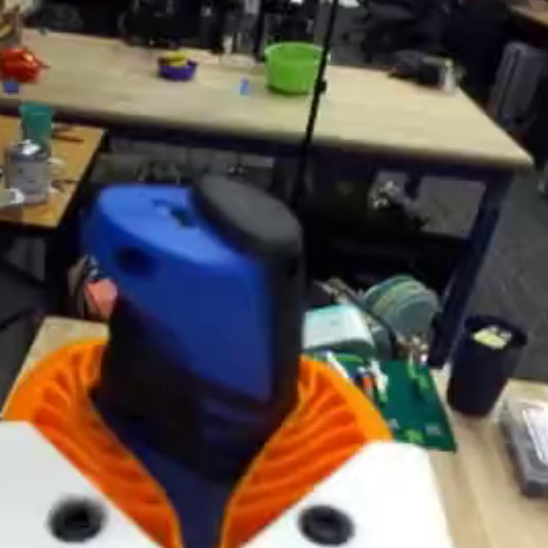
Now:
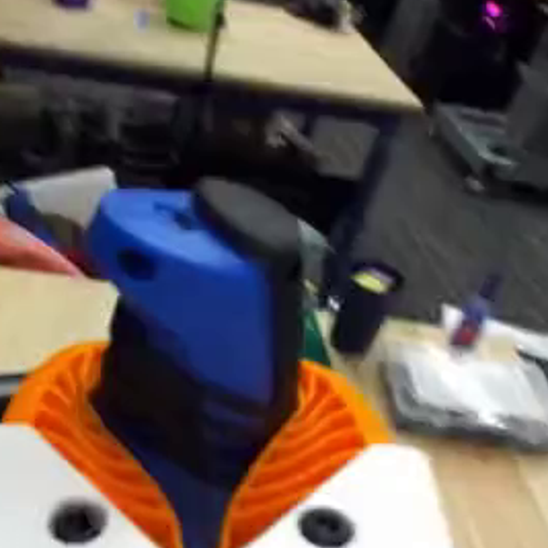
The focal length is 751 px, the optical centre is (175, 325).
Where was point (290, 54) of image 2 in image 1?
[391, 114]
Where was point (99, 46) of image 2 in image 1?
[202, 114]
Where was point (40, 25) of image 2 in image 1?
[146, 97]
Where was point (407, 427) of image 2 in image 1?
[534, 492]
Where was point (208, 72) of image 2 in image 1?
[307, 135]
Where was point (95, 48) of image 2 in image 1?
[198, 116]
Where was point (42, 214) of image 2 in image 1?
hidden
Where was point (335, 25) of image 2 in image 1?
[437, 85]
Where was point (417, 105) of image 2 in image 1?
[525, 160]
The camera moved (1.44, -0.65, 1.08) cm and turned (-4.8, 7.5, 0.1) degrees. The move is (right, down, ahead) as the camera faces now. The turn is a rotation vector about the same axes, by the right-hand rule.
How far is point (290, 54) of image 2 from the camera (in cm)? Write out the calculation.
Same point in image 1: (391, 114)
Lens distortion: small
Corrected for the turn = (391, 114) rotated by (4.8, -7.5, -0.1) degrees = (292, 51)
Shift in y = 51 - 54 = -3 px, too small to triangulate
Estimated depth ~ 253.6 cm
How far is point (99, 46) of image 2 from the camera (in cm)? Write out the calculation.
Same point in image 1: (202, 114)
Lens distortion: small
Corrected for the turn = (202, 114) rotated by (4.8, -7.5, -0.1) degrees = (102, 43)
Shift in x = 102 - 99 = 3 px, too small to triangulate
Estimated depth ~ 219.4 cm
